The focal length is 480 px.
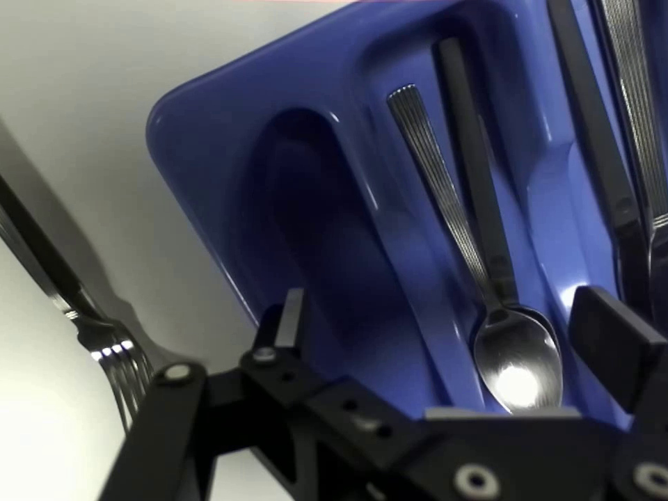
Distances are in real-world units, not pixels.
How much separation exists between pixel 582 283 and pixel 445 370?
0.08 metres

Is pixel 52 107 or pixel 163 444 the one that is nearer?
pixel 163 444

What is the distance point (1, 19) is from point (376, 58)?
15.7 cm

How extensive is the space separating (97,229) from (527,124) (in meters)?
0.20

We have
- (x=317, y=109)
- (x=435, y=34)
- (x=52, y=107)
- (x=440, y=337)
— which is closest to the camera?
(x=317, y=109)

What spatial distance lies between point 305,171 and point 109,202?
0.10 metres

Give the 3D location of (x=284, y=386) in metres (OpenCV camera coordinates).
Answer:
(-0.011, 0.029, 0.103)

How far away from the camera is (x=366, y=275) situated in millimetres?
244

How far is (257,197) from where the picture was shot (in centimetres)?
21.2

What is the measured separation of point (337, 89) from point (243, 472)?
0.821ft

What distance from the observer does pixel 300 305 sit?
145 mm

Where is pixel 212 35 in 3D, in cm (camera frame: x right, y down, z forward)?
(-5.1, -9.0, 20.1)

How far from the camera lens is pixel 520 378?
0.25 metres

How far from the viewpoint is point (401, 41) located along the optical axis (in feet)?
0.60

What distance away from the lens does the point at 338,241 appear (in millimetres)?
237

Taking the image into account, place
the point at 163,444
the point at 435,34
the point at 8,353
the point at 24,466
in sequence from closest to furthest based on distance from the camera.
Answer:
the point at 163,444
the point at 435,34
the point at 8,353
the point at 24,466

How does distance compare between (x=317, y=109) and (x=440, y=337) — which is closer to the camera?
(x=317, y=109)

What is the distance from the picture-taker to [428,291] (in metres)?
0.24

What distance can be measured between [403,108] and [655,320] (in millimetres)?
173

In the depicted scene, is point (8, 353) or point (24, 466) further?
point (24, 466)

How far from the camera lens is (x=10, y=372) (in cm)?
27.9

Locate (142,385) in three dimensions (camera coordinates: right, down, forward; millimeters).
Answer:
(-106, 75, 267)

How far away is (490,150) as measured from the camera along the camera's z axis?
21.6 cm
